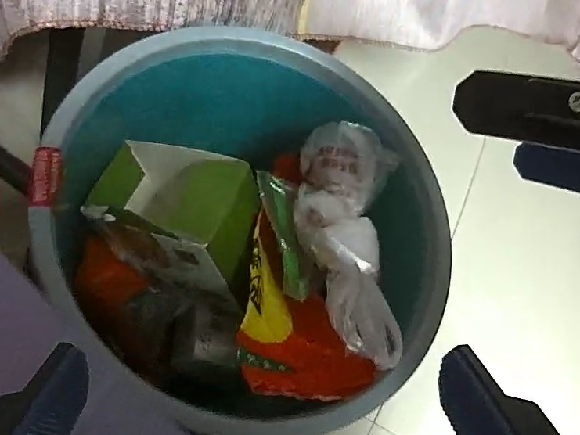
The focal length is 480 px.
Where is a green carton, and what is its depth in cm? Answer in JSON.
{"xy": [176, 211], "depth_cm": 26.3}
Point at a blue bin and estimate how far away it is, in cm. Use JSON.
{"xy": [232, 91], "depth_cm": 30.4}
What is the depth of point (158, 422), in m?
0.149
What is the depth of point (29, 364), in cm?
13.0
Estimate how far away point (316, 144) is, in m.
0.293
